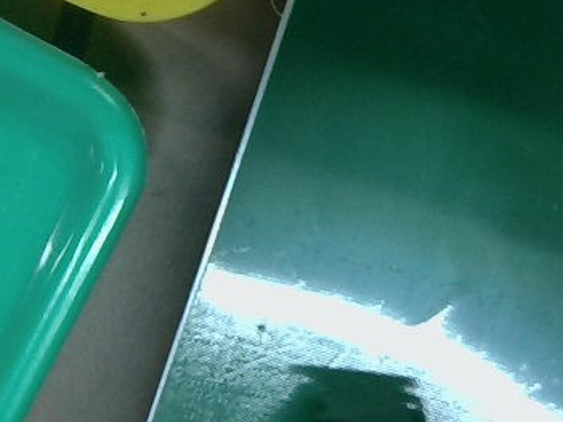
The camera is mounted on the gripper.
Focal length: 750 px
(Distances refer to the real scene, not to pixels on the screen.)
spatial distance the point at column 379, row 124 to the point at column 241, row 84:
0.079 m
farthest of the point at column 239, row 64 and the point at column 278, row 236:
The point at column 239, row 64
depth to the point at column 167, row 93:
0.243 m
the point at column 132, row 315 z distance from camera:
0.266 m
more remote of the point at column 379, row 124 and the point at column 241, row 84:
The point at column 241, row 84
